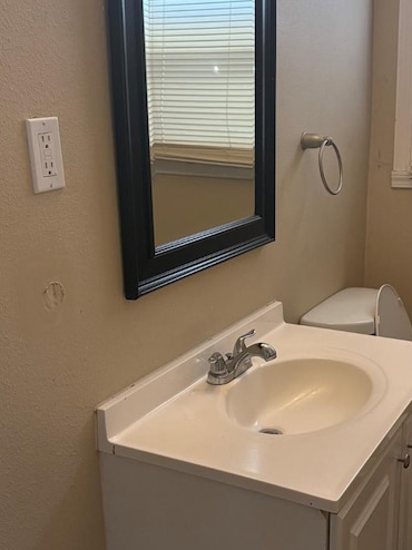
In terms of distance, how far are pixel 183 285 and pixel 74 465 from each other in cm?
44

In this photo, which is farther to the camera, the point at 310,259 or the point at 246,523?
the point at 310,259

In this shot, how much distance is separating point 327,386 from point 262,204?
48 cm

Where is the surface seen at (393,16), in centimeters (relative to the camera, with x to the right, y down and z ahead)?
(63, -87, 239)

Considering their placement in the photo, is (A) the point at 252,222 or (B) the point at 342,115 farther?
(B) the point at 342,115

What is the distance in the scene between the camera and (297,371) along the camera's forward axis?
173 cm

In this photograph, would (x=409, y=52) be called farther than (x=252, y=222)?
Yes

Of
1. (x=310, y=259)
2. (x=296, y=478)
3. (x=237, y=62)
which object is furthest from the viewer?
(x=310, y=259)

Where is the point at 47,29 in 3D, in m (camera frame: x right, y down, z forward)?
(-0.25, -0.38, 1.14)

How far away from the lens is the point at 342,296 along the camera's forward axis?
7.58ft

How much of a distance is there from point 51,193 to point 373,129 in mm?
1601

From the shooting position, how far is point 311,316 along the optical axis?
2.11m

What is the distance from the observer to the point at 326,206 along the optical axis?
7.30ft

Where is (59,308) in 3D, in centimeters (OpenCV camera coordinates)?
(-25, 6, 123)

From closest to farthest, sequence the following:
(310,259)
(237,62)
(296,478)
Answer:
(296,478) → (237,62) → (310,259)

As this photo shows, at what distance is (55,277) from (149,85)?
0.42 m

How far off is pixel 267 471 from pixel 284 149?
981 millimetres

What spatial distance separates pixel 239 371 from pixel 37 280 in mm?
609

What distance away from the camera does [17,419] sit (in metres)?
1.18

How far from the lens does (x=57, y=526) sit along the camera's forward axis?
1292mm

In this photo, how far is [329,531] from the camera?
1.15 meters

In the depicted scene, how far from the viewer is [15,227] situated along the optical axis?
1.13 m

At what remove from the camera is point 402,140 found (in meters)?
2.45
